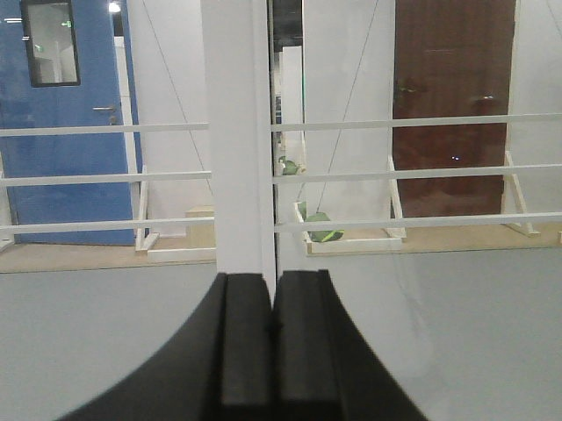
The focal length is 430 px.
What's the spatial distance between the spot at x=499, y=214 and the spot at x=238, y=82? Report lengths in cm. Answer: 39.7 cm
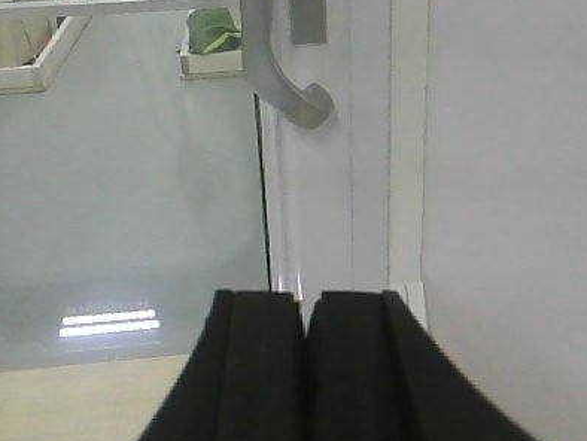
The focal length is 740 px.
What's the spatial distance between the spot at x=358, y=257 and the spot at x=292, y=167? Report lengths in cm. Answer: 11.7 cm
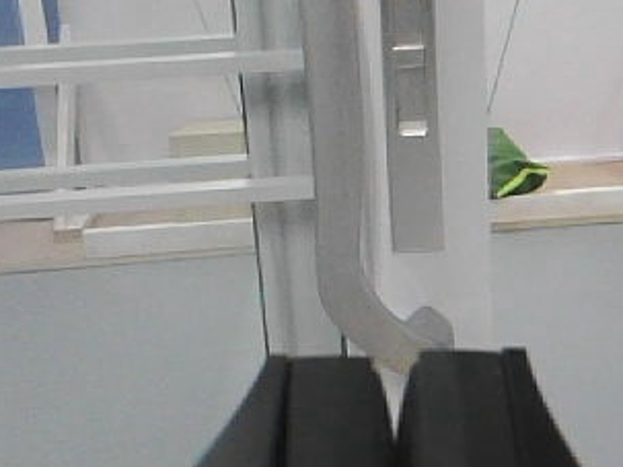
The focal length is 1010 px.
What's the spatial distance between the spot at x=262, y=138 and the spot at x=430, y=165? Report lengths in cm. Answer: 8.3 cm
